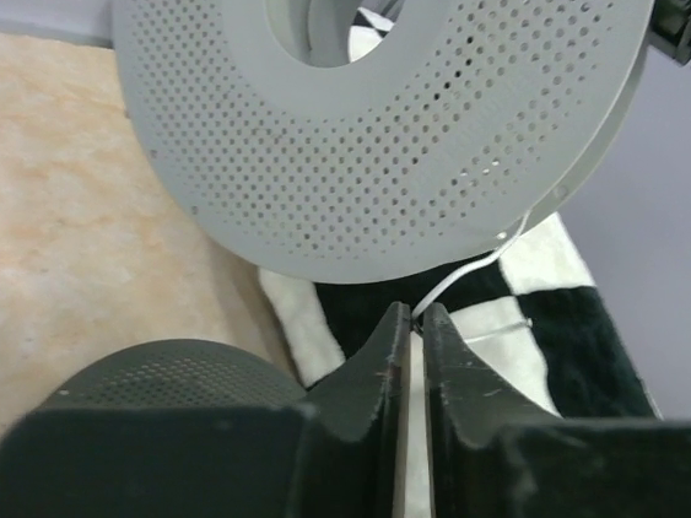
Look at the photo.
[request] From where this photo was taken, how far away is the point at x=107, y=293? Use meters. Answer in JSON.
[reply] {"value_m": 0.420}
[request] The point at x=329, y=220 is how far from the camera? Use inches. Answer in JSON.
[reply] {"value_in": 7.1}
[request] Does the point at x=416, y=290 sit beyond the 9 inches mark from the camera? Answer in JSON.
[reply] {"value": true}
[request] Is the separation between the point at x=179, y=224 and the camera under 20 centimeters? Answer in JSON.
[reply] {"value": false}
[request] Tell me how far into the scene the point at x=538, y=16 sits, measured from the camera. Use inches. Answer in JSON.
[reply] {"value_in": 5.6}
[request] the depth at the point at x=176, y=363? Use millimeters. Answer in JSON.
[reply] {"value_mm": 344}
